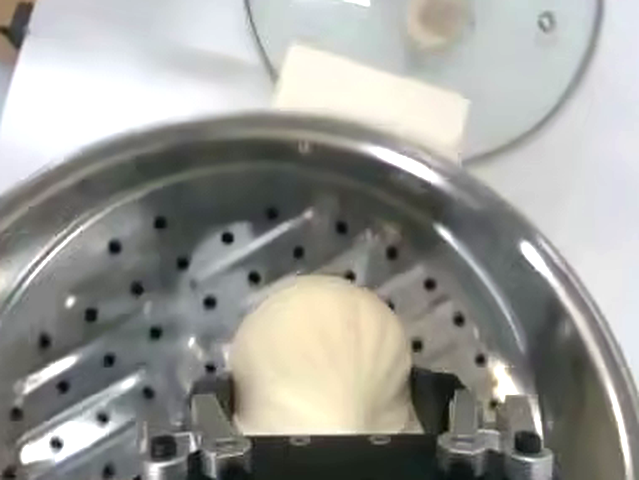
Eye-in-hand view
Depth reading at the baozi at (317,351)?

9 inches

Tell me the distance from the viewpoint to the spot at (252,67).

17 inches

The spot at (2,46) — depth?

44 inches

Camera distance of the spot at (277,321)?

9 inches

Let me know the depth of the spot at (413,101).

9 inches

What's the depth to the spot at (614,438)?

8 inches

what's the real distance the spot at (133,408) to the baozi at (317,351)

4 inches

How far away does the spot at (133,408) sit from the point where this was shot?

10 inches

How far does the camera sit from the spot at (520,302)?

9 inches

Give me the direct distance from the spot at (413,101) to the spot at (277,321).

4 inches

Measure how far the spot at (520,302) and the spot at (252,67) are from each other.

11 inches

